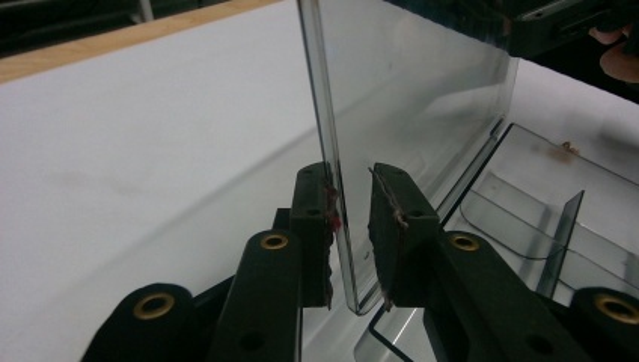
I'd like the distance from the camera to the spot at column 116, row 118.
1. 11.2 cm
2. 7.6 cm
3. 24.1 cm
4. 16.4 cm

3

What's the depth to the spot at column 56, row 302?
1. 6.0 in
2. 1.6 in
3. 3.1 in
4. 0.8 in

1

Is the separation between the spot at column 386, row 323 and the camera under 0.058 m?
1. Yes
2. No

2

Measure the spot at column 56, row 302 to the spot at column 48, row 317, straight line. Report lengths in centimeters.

0.7 cm

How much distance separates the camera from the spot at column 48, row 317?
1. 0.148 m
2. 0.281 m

1

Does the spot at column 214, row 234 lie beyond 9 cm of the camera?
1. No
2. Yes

2

